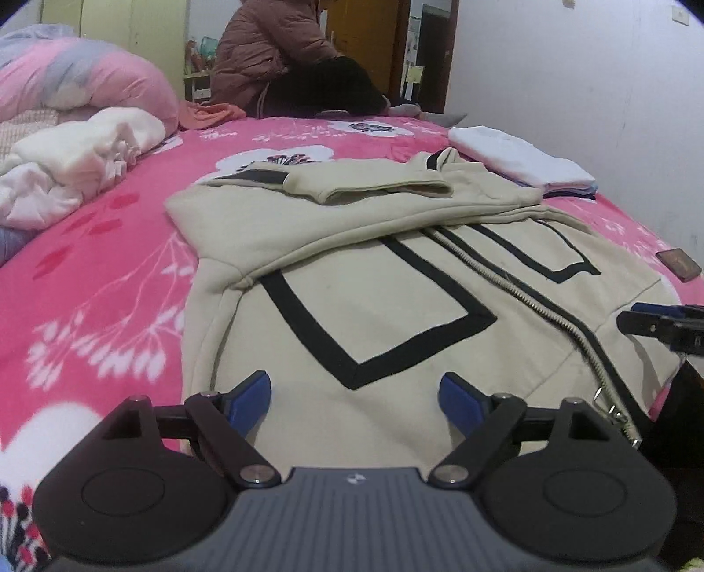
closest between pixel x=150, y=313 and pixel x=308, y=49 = pixel x=150, y=313
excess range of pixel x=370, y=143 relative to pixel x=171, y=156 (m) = 0.099
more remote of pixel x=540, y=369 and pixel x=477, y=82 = pixel x=477, y=82
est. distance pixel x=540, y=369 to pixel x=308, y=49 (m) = 1.015
